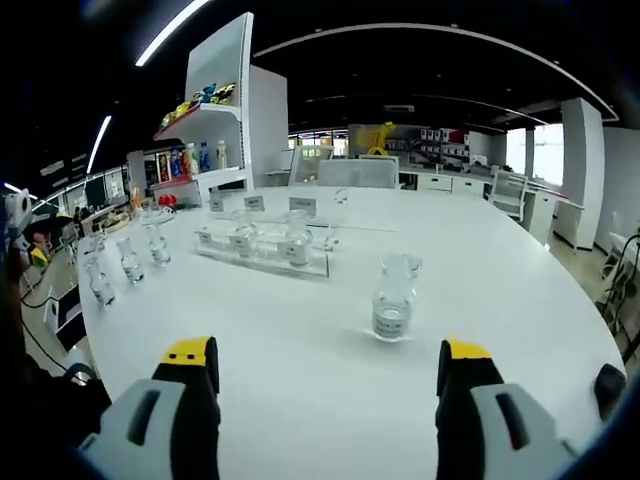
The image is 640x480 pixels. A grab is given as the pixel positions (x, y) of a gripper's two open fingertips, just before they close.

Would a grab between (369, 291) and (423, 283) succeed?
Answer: Yes

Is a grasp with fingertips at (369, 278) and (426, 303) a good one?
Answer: Yes

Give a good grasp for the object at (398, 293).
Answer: [[362, 292], [430, 284]]

